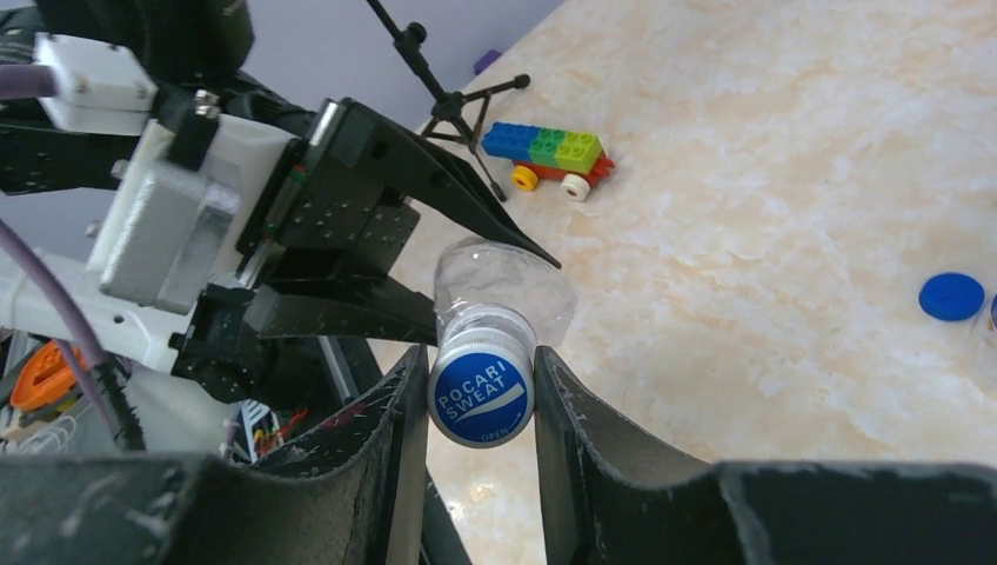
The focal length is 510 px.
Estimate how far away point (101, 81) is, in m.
0.120
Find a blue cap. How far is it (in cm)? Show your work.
Pixel: (950, 299)
Opposite edges: (952, 272), (952, 320)
Apparent size = 320 - 272 = 48 px
Actual size ~ 3.1 cm
Distance from the camera = focal length * actual size / apparent size = 510 * 3.1 / 48 = 32.9 cm
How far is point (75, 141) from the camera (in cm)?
21.8
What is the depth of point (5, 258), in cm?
35.4
